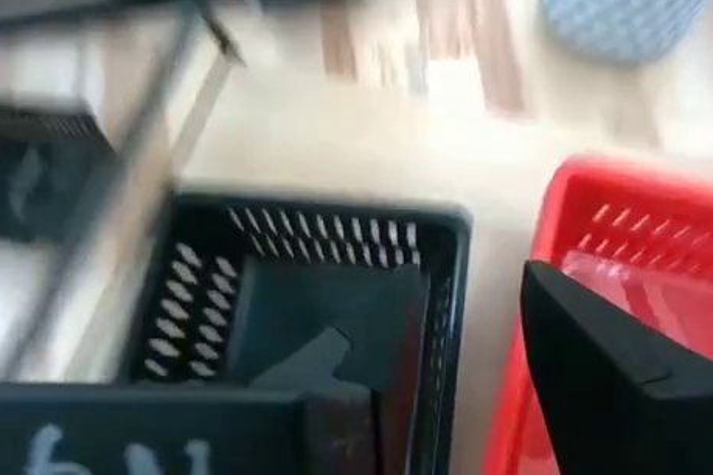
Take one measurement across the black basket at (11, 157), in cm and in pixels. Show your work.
Actual size ≈ 10.5 cm
Edges: (1, 237), (20, 109)
Size in pixels = √((20 - 1)² + (237 - 109)²) = 129 px
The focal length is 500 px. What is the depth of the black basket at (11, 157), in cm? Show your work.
Distance from the camera = focal length · actual size / size in pixels = 500 · 10.5 / 129 = 40.7 cm
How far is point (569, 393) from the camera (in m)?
0.077
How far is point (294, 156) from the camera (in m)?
0.420
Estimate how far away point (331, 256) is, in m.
0.342
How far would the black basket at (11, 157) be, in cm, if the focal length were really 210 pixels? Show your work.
Distance from the camera = focal length · actual size / size in pixels = 210 · 10.5 / 129 = 17.1 cm
